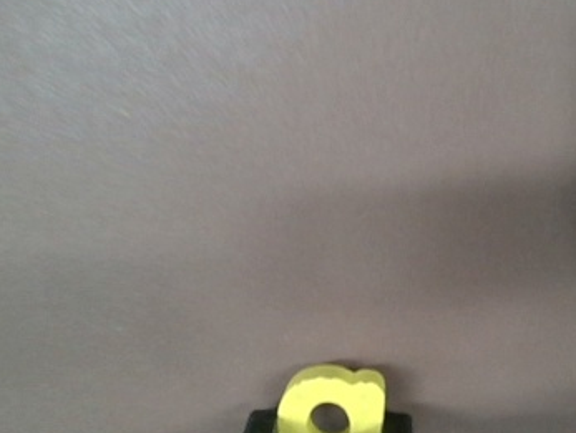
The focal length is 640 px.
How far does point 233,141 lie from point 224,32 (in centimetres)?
2.6

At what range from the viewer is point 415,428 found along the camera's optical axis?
0.162 meters

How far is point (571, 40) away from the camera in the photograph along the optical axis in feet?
0.461

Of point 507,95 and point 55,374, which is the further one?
point 55,374

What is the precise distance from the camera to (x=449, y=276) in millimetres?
155

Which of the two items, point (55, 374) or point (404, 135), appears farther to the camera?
point (55, 374)

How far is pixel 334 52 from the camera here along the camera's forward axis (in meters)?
0.152

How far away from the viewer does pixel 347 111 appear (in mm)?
153

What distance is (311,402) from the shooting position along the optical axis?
0.153m

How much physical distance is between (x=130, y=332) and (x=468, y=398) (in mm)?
89

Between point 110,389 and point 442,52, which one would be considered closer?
point 442,52

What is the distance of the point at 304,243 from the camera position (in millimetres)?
160

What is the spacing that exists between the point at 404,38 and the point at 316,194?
43 millimetres

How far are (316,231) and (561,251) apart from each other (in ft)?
0.197

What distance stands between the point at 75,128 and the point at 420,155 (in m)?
0.085

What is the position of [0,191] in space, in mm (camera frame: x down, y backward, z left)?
(-6, -173, 72)

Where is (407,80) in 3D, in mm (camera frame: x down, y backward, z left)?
(-32, -149, -28)

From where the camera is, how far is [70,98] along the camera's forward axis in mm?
166

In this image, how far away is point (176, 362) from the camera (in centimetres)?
17.2

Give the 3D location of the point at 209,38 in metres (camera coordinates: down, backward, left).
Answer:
(-0.042, -0.157, 0.018)

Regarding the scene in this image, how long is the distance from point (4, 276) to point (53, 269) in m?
0.014
